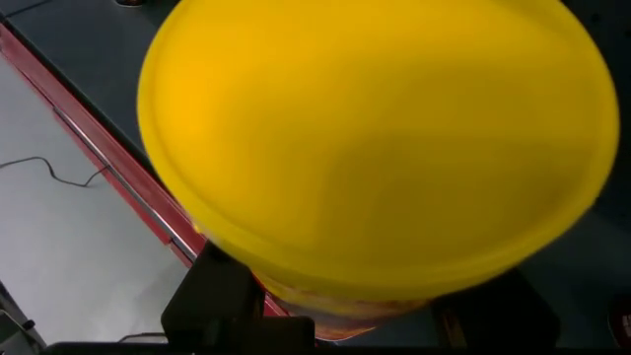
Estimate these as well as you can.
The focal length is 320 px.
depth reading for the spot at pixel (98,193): 4.2 ft
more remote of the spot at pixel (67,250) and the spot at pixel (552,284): The spot at pixel (67,250)
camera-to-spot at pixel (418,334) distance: 0.8 ft
